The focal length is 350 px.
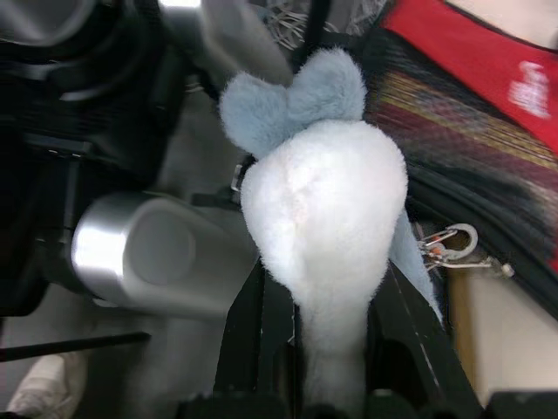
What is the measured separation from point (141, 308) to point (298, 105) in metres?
0.230

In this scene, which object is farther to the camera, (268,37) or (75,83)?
(268,37)

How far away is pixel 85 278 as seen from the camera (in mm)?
229

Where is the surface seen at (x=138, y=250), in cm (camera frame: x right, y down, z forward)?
(-9.2, 2.8, 23.2)

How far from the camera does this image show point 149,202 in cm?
24.1

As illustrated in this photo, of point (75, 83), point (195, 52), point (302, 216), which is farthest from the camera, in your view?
point (195, 52)

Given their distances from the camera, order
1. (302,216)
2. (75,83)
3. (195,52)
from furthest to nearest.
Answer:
1. (195,52)
2. (75,83)
3. (302,216)

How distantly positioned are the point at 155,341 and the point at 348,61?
3.005 feet

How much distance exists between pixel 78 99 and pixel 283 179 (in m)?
0.229

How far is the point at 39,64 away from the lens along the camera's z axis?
222 mm

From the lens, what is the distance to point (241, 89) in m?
0.075

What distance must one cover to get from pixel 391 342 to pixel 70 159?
0.782ft

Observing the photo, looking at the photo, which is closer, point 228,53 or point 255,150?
point 255,150

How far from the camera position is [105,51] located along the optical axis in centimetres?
23.4

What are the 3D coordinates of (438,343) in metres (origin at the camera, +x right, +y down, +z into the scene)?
(0.030, 0.025, 0.063)

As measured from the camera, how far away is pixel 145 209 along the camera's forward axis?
0.236 m

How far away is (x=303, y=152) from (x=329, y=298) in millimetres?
29

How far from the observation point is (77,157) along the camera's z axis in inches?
9.05

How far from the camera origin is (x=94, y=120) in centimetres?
23.8

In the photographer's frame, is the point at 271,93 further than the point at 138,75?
No

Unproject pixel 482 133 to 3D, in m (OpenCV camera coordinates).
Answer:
(0.100, -0.036, 0.164)

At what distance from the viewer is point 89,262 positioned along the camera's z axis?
224 millimetres

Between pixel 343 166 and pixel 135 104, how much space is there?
0.236 metres
